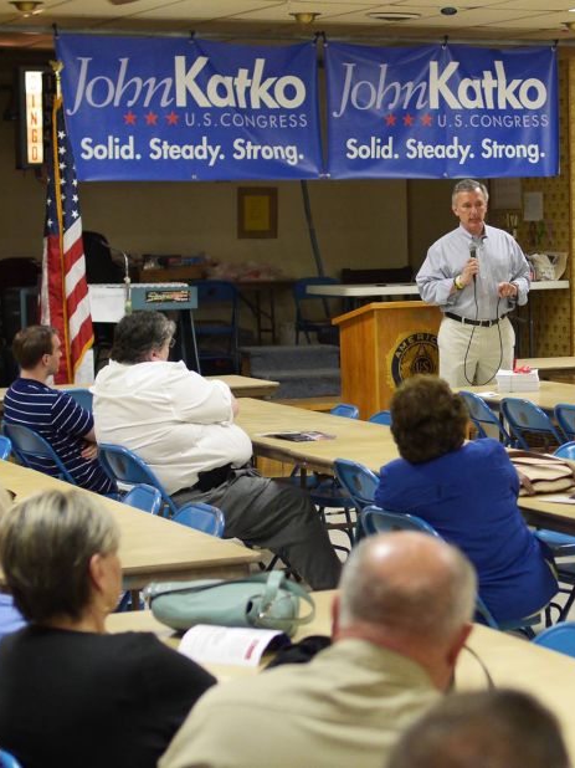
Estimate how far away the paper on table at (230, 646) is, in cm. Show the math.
Opposite edges: (180, 640), (269, 647)
Actual span ≈ 18.0 cm
Apparent span = √((269 - 180)² + (647 - 640)²) = 89 px
Focal length ≈ 1640 px
Depth = focal length · actual span / apparent span = 1640 · 18.0 / 89 = 331.7 cm
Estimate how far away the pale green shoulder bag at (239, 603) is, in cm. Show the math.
Opposite edges: (143, 599), (314, 603)
Actual span ≈ 35.6 cm
Apparent span = √((314 - 143)² + (603 - 599)²) = 171 px
Depth = focal length · actual span / apparent span = 1640 · 35.6 / 171 = 341.4 cm
